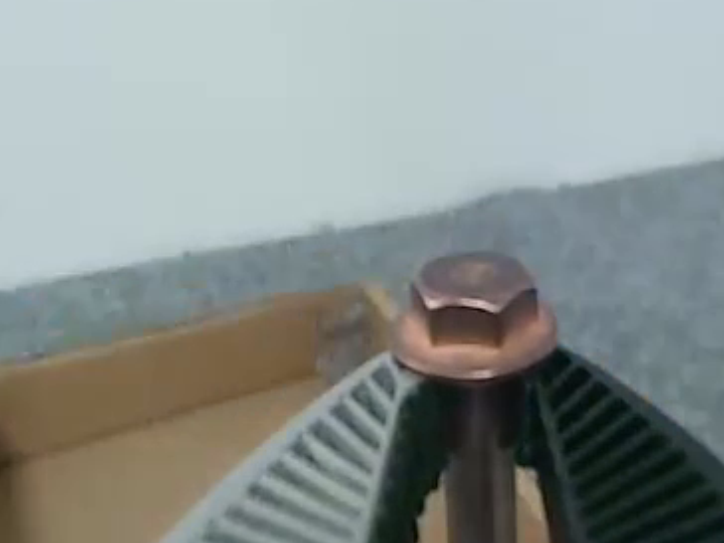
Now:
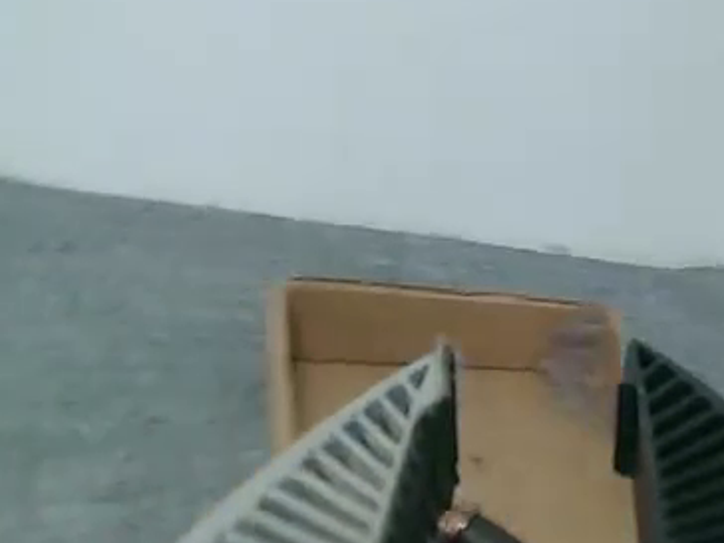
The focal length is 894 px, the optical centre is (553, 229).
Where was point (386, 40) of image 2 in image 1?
[13, 56]
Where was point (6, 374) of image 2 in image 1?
out of view
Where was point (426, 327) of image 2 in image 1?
[160, 374]
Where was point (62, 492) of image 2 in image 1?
out of view
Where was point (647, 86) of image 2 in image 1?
[352, 24]
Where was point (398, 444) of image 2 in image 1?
on the gripper
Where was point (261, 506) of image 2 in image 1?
on the gripper
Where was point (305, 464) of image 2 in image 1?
on the gripper
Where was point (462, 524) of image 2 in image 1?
out of view
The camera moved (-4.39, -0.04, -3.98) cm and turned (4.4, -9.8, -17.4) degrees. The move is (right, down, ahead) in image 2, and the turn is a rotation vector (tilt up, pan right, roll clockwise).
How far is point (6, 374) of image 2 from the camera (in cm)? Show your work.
Same point in image 1: out of view, so can't triangulate
Depth ≈ 32.8 cm
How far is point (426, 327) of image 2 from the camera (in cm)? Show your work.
Same point in image 1: (160, 374)
Lens distortion: small
With the camera's turn undone = (160, 374) rotated by (-4.4, 9.8, 17.4) degrees = (293, 337)
Disparity in x = 293 - 426 = -133 px
Pixels from centre = 293 - 553 = -260 px
Depth = (focal length · move right - pixels from centre · move ahead) / disparity = (894 · (-4.39) - (-260) · (-3.98)) / (-133) = (-3924.66 - 1034.8) / (-133) = -4959.46 / (-133) = 37.3 cm
